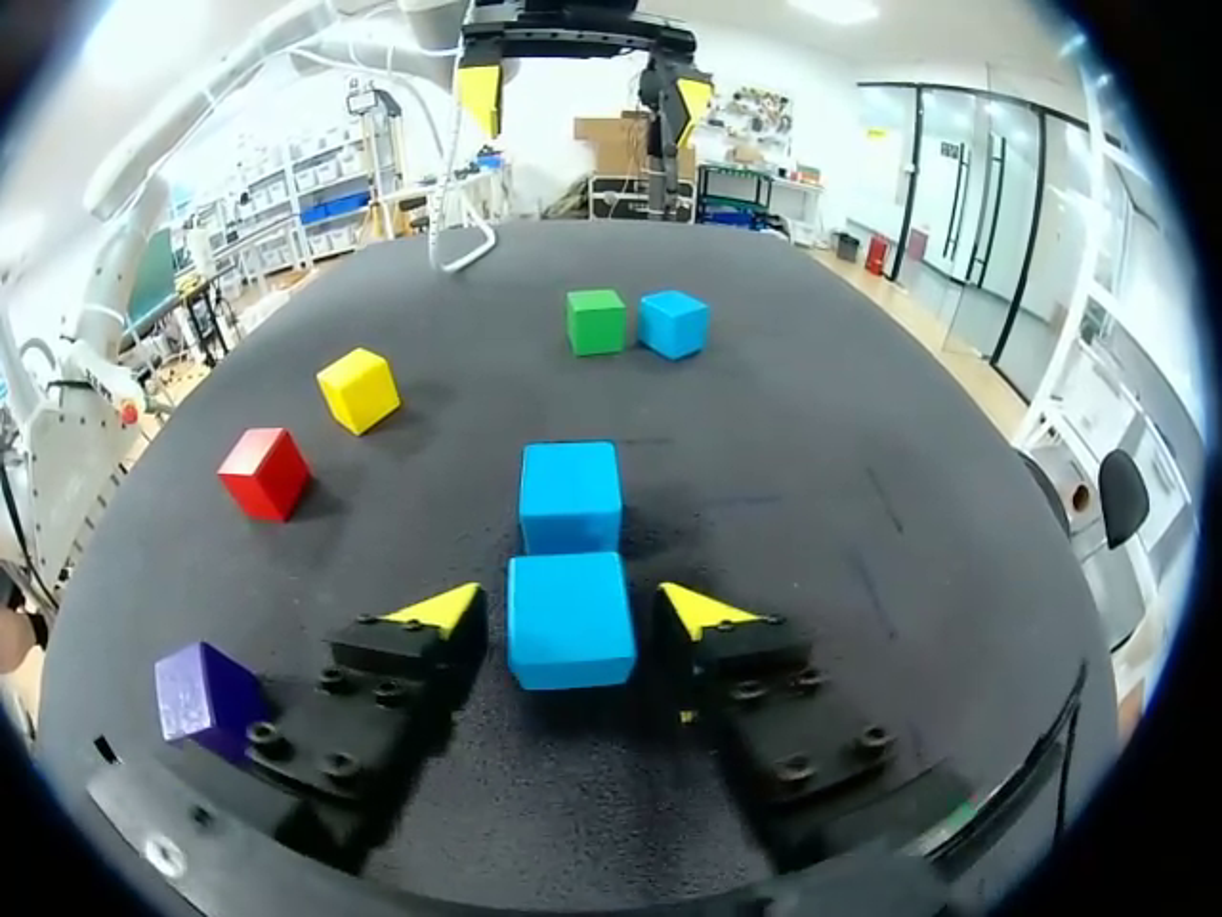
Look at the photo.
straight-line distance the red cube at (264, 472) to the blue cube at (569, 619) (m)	0.138
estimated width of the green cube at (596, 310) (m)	0.033
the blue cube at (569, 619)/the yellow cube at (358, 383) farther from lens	yellow cube
